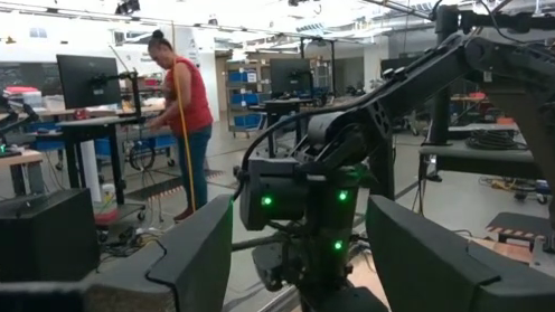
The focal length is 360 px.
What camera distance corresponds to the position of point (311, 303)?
41.1 cm

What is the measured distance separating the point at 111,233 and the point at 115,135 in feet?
2.948

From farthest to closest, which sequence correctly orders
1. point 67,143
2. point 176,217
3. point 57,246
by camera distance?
point 176,217
point 67,143
point 57,246

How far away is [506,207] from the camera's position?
10.234ft

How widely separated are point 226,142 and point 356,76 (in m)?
2.306

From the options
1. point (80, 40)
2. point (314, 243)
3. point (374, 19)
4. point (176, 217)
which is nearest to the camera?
point (314, 243)

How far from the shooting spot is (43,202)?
219.9cm

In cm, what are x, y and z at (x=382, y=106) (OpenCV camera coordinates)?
(11.4, -5.4, 39.6)

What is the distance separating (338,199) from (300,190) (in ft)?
0.140

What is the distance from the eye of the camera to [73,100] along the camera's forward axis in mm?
2768

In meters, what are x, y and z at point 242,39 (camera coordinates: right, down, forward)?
(-0.557, -1.832, 5.646)

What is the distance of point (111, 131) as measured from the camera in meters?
3.287

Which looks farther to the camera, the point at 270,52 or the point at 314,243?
the point at 270,52

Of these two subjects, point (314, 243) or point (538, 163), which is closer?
point (314, 243)

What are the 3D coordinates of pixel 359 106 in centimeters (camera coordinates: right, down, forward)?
(8.8, -5.3, 39.1)

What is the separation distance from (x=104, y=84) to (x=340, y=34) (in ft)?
12.224

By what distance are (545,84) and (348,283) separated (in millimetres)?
326

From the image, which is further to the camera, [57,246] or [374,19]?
[374,19]

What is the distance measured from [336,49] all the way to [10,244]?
4.803 metres

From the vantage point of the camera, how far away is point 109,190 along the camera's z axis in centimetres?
355.8

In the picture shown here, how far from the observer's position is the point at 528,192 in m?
3.363

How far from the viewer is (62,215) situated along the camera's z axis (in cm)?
219.8

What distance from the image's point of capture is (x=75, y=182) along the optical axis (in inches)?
121.34
